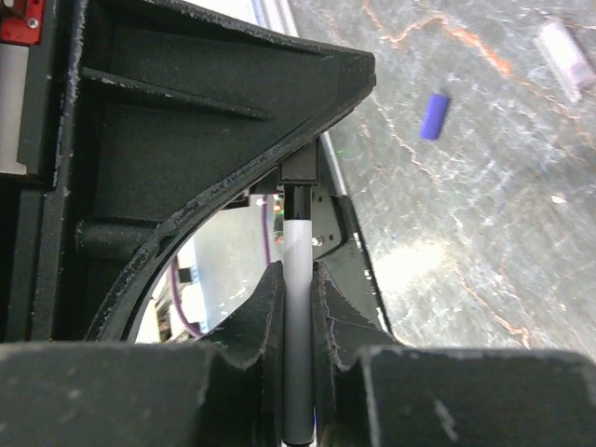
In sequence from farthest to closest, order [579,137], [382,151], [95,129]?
[382,151] → [579,137] → [95,129]

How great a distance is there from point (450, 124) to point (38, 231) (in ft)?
0.830

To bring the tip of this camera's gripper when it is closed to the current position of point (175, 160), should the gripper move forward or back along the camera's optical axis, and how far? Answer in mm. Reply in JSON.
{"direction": "back", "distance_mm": 38}

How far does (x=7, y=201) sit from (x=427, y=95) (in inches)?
10.54

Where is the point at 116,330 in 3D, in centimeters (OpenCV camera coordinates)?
(-4.6, 2.7, 10.3)

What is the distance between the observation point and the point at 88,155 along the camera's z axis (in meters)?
0.101

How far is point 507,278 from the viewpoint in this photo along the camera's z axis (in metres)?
0.242

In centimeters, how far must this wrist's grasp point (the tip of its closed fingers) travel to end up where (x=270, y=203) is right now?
34.6

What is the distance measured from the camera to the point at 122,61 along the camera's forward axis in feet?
0.356

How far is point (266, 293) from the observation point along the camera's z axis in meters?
0.109

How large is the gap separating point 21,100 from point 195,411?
0.086 metres

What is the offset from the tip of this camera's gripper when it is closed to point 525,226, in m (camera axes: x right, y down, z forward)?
(0.132, -0.015, 0.082)

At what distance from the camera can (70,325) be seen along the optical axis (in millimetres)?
97

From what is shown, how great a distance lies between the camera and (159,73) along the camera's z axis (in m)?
0.111

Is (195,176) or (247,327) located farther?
(195,176)

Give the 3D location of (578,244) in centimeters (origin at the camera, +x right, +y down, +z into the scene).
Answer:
(14.8, 1.1, 20.7)

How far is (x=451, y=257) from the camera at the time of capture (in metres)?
0.277

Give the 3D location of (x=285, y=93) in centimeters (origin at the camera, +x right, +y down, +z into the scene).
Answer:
(-0.4, -3.8, 11.8)

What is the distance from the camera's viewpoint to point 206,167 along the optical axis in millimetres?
113

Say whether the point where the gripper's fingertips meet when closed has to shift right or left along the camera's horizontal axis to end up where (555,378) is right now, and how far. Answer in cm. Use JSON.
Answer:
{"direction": "right", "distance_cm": 2.0}

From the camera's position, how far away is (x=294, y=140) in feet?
0.383

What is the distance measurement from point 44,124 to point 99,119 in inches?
0.73

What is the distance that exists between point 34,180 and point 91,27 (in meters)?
0.039

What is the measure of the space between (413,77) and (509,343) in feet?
0.639

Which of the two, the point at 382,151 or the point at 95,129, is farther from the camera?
the point at 382,151

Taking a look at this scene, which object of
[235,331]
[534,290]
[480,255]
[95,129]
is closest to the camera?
[235,331]

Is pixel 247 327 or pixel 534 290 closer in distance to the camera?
pixel 247 327
